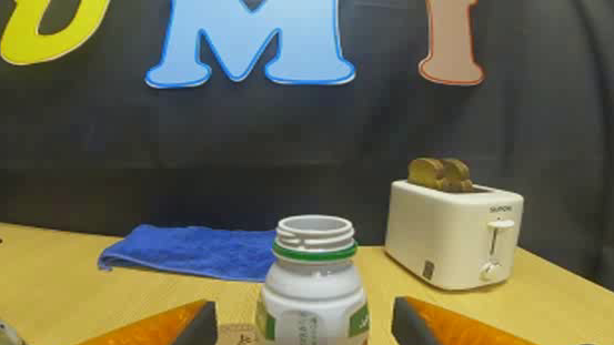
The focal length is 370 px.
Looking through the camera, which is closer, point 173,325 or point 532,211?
point 173,325

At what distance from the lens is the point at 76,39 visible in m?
0.62

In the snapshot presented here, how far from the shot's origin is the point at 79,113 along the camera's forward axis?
24.64 inches

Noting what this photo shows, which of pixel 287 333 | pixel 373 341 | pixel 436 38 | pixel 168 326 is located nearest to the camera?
pixel 168 326

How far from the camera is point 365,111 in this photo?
0.63m

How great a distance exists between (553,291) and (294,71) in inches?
22.51

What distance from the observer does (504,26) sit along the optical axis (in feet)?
2.06

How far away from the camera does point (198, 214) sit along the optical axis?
0.64m

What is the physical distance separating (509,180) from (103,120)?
79.9cm

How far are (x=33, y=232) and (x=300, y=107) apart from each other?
63.4 centimetres

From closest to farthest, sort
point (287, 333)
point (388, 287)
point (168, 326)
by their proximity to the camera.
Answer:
point (168, 326) → point (287, 333) → point (388, 287)

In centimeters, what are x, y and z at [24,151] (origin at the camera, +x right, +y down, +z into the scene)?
(-61.5, -7.0, 62.7)

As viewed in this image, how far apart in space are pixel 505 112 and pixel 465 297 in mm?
434

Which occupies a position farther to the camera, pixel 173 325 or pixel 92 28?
pixel 92 28

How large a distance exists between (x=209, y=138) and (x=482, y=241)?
47.5 centimetres

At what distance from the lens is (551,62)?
62.8 cm

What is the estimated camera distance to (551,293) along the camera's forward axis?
393mm

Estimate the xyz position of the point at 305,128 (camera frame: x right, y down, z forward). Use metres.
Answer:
(-0.001, -0.089, 0.631)

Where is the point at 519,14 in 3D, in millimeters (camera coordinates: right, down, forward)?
(456, -397, 627)

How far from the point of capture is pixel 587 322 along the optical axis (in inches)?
11.56

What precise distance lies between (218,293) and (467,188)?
362 millimetres

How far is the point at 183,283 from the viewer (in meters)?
0.44
